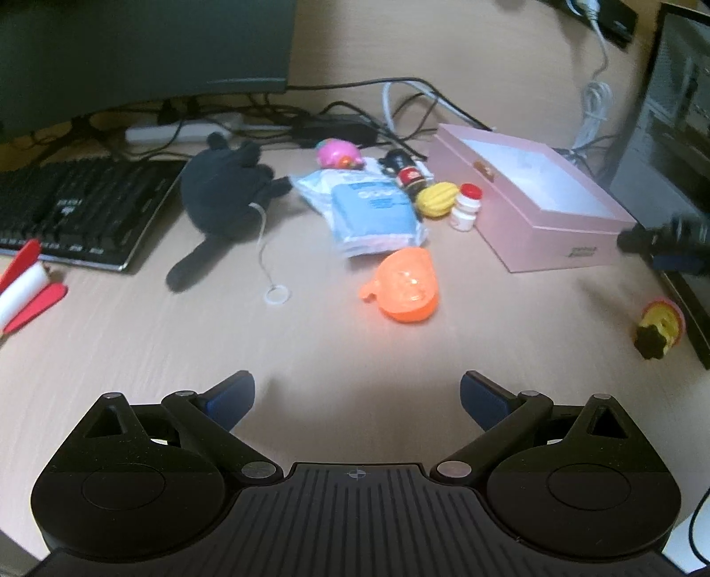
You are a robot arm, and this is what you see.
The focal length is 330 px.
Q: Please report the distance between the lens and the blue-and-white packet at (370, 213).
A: roughly 0.237 m
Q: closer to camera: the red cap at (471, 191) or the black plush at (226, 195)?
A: the black plush
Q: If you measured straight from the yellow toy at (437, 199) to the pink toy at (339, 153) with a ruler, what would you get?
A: roughly 0.119 m
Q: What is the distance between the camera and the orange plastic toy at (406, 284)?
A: roughly 0.211 m
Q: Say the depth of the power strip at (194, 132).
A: roughly 0.388 m
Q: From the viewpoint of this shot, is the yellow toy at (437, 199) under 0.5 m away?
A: yep
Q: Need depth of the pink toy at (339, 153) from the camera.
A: roughly 0.337 m
